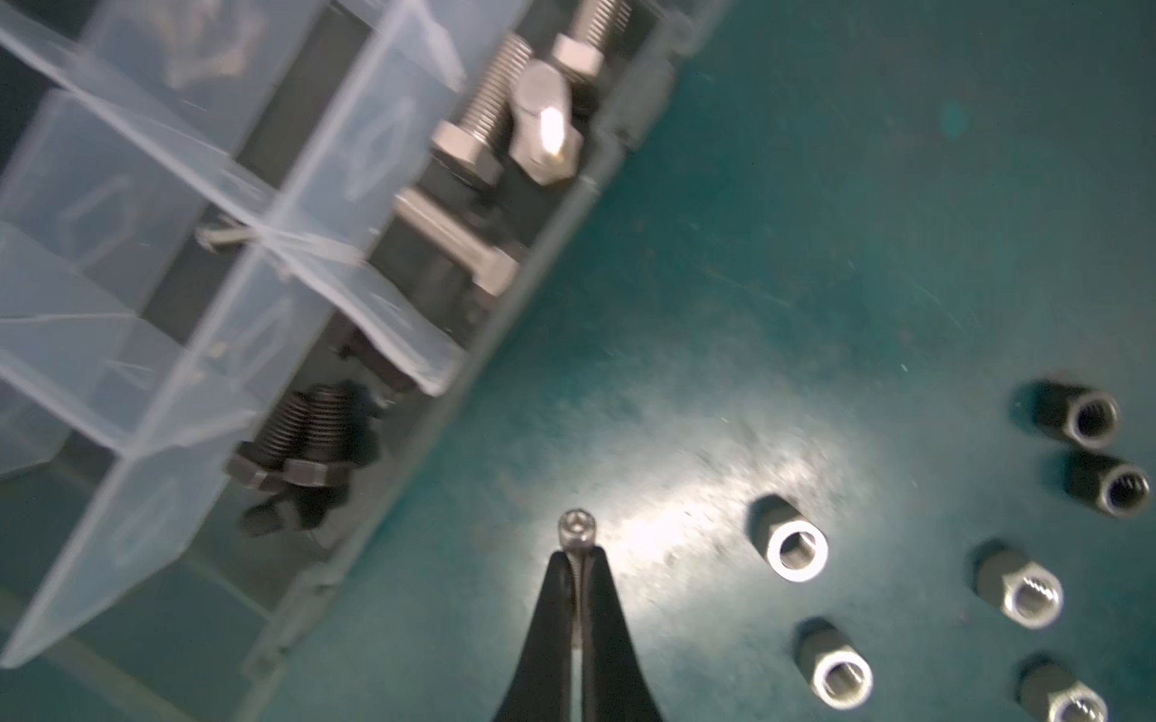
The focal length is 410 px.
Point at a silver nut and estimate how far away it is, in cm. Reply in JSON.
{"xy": [1017, 585], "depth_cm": 16.3}
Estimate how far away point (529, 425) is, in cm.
16.9
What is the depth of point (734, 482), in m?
0.171
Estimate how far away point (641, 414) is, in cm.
16.9
